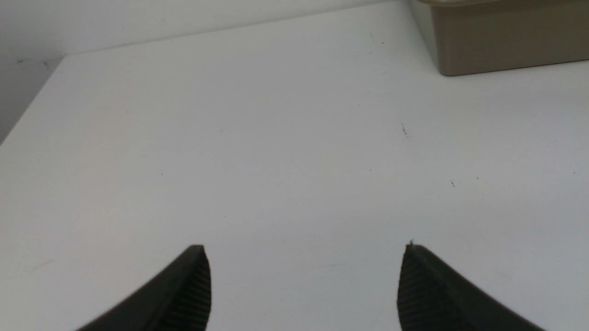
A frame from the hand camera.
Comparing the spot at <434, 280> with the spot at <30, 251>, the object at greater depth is the spot at <30, 251>.
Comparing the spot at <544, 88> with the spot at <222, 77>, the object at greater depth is the spot at <222, 77>.
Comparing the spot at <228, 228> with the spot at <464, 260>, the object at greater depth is the spot at <228, 228>.
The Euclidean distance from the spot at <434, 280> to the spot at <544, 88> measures 347 millimeters.
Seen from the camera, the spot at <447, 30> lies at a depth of 351 millimeters.
